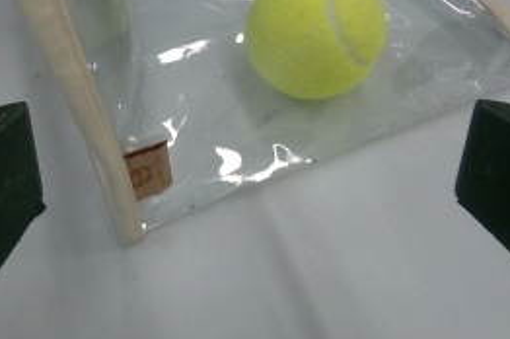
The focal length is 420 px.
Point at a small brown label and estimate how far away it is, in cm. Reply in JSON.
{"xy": [148, 170], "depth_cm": 16.5}
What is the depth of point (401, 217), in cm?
19.6
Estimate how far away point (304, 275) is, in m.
0.185
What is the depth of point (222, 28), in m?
0.268
